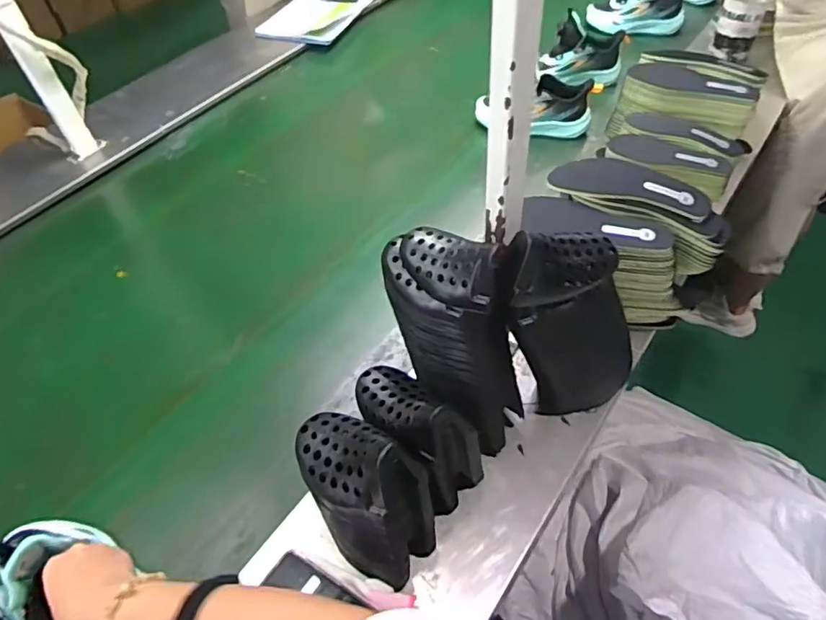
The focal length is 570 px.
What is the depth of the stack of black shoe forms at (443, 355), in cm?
63.1
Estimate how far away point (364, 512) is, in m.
0.505
